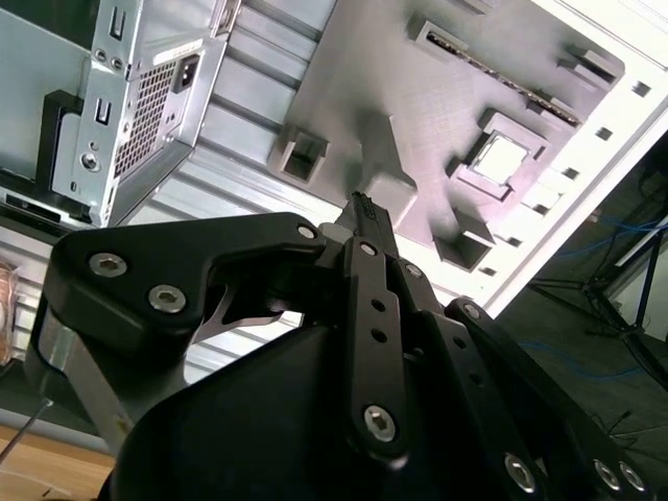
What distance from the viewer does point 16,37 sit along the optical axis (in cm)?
17.7

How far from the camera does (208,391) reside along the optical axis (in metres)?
0.07

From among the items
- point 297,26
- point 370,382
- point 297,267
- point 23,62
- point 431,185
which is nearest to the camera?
point 370,382

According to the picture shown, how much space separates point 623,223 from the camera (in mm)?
1323

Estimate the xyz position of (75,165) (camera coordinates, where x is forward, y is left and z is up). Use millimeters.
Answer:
(193, 121, 39)

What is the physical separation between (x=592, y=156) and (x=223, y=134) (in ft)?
1.05

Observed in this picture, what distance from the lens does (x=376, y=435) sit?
0.211 feet

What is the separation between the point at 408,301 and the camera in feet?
0.38

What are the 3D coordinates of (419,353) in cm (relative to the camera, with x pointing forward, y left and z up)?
(10.2, -2.1, -2.6)

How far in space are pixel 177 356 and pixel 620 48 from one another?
0.38 metres

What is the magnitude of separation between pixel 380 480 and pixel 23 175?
23.4 cm

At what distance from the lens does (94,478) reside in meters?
0.90

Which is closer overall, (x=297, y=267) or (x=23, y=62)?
(x=297, y=267)

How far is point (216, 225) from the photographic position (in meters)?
0.10

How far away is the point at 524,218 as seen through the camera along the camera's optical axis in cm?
39.2

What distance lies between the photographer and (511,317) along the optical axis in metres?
1.54

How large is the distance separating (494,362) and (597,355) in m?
1.88

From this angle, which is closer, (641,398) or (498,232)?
(498,232)

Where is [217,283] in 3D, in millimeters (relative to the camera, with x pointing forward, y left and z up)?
(98, 27, -9)

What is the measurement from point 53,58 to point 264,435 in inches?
7.79

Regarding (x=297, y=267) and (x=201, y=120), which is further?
(x=201, y=120)

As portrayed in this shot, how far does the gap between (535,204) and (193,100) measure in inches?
12.43

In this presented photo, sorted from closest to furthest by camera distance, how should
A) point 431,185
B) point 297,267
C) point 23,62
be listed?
point 297,267, point 23,62, point 431,185
